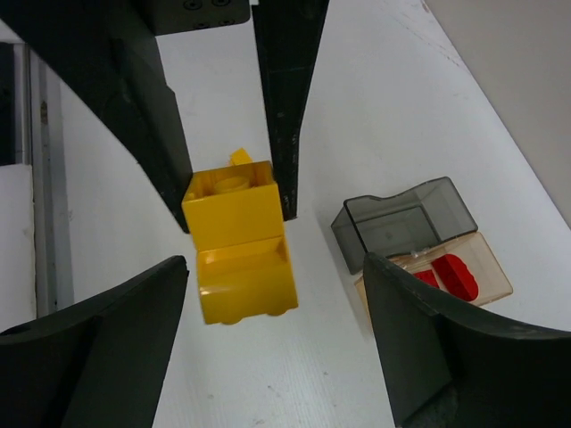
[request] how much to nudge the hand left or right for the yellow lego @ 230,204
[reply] left: 14 mm
